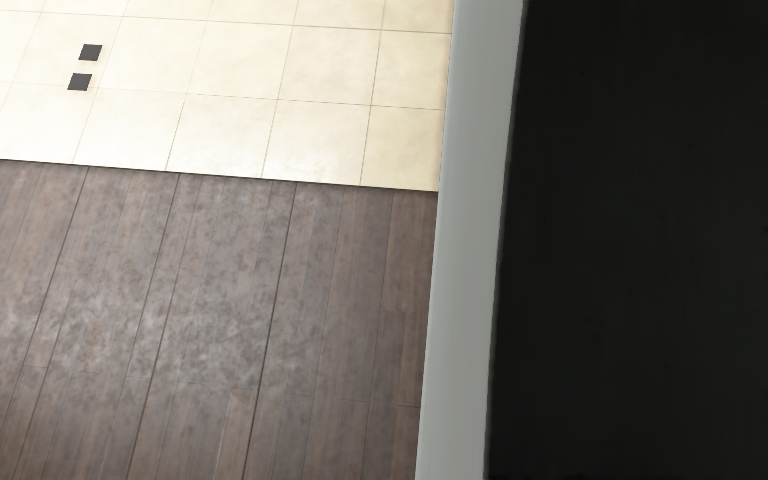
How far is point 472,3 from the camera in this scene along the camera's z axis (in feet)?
0.217

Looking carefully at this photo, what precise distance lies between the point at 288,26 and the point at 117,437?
2046 millimetres

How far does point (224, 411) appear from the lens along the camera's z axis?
228.9 centimetres

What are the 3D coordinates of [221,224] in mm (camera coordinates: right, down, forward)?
(-718, -68, 2593)

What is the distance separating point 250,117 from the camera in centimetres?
277.1

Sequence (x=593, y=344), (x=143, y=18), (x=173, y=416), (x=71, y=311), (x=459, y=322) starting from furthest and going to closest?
(x=143, y=18) → (x=71, y=311) → (x=173, y=416) → (x=593, y=344) → (x=459, y=322)

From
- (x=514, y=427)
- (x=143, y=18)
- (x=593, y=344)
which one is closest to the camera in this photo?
(x=593, y=344)

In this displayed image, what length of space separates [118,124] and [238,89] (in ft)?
1.934

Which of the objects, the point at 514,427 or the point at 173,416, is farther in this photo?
the point at 173,416

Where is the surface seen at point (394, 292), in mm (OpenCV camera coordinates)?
(44, 218, 2437)

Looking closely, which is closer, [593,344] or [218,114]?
[593,344]

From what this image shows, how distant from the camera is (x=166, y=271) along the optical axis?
99.26 inches

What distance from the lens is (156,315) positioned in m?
2.449

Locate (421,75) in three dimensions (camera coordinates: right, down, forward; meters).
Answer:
(0.180, -0.789, 2.814)

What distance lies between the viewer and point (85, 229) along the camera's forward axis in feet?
8.581

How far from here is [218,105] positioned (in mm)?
2805

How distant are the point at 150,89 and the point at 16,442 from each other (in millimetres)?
1653

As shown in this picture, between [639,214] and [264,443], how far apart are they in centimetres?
221.9

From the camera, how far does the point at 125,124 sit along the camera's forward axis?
2790 millimetres

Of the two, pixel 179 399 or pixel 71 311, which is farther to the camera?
pixel 71 311

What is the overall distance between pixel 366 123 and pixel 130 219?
3.770ft

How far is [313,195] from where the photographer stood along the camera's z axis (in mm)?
2625

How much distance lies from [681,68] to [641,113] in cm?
3.9
